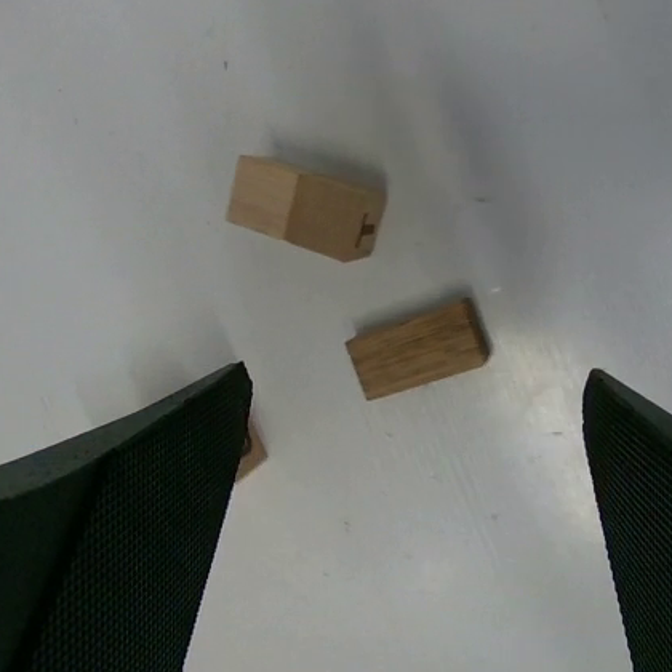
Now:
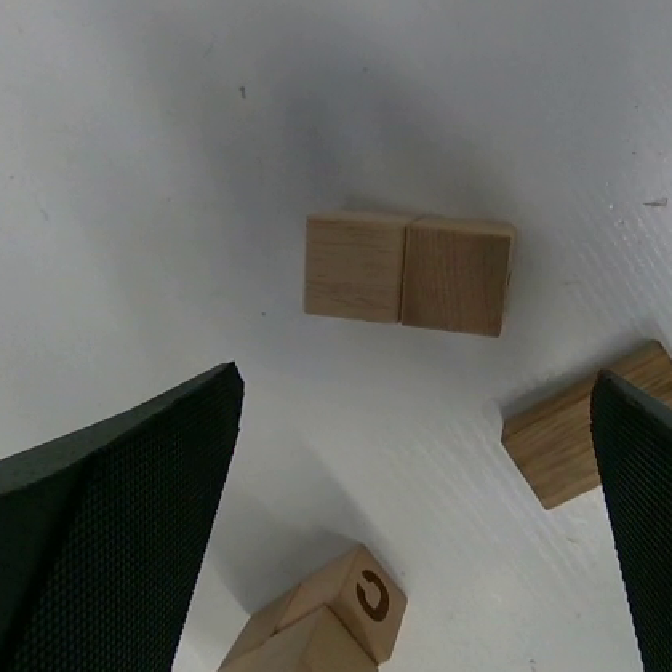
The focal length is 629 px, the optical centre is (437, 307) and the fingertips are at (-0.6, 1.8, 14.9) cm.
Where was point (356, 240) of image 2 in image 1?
[268, 178]
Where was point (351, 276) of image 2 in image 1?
[260, 201]
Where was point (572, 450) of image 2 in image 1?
[390, 360]
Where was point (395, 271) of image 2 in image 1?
[288, 204]
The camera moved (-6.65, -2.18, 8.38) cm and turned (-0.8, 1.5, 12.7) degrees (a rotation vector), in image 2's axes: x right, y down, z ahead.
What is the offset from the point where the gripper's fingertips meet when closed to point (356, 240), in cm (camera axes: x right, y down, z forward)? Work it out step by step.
Same point in image 1: (268, 178)
Lens distortion: small
Without the rotation = (268, 178) rotated by (0.8, -1.5, -12.7) degrees = (224, 210)
Disparity in x = 224 - 356 = -132 px
Pixels from centre = 224 - 437 = -213 px
Depth = (focal length × move right - pixels from centre × move ahead) / disparity = (629 × (-6.65) - (-213) × 8.38) / (-132) = (-4182.85 - (-1784.94)) / (-132) = -2397.91 / (-132) = 18.2 cm
Right of the camera = (x - centre x) × depth / focal length = (356 - 437) × 18.2 / 629 = -2.3 cm
Down from the camera = (y - centre y) × depth / focal length = (240 - 307) × 18.2 / 629 = -1.9 cm
Offset = (right, down, depth) - fingertips = (-2.3, -1.9, 18.2) - (-0.6, 1.8, 14.9) = (-1.7, -3.7, 3.3) cm
Is that point where the fingertips would close? no
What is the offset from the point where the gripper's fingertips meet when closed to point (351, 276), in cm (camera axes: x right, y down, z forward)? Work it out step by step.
Same point in image 1: (260, 201)
Lens distortion: small
Without the rotation = (260, 201) rotated by (0.8, -1.5, -12.7) degrees = (222, 235)
Disparity in x = 222 - 351 = -129 px
Pixels from centre = 222 - 437 = -215 px
Depth = (focal length × move right - pixels from centre × move ahead) / disparity = (629 × (-6.65) - (-215) × 8.38) / (-129) = (-4182.85 - (-1801.7)) / (-129) = -2381.15 / (-129) = 18.5 cm
Right of the camera = (x - centre x) × depth / focal length = (351 - 437) × 18.5 / 629 = -2.5 cm
Down from the camera = (y - centre y) × depth / focal length = (276 - 307) × 18.5 / 629 = -0.9 cm
Offset = (right, down, depth) - fingertips = (-2.5, -0.9, 18.5) - (-0.6, 1.8, 14.9) = (-1.9, -2.7, 3.6) cm
Is that point where the fingertips would close? no
